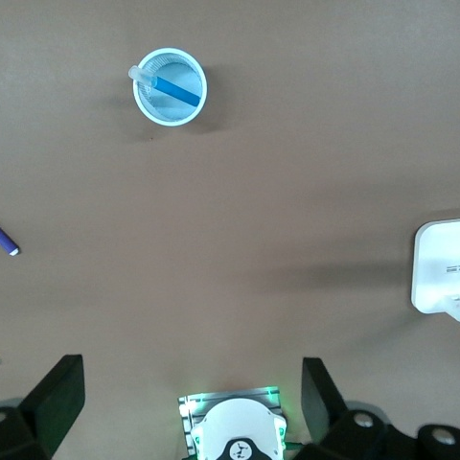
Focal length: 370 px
<question>What's the left-right separation from the fingertips to the marker located at (175, 91)?
(A) 45 mm left
(B) 45 mm right</question>
<answer>(A) 45 mm left</answer>
